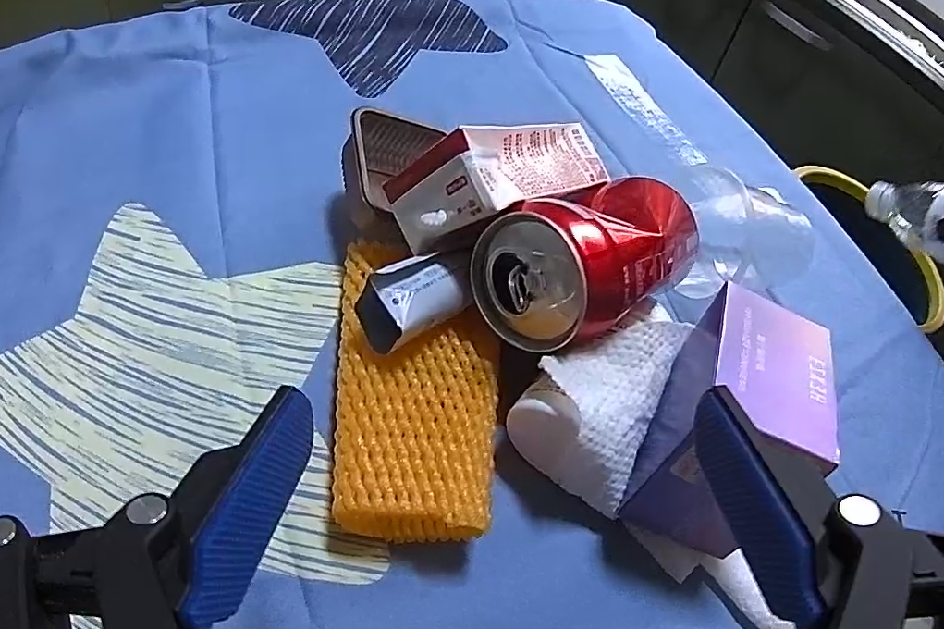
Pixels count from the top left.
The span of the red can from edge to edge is 51 mm.
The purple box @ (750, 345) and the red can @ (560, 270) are 76 mm apart.
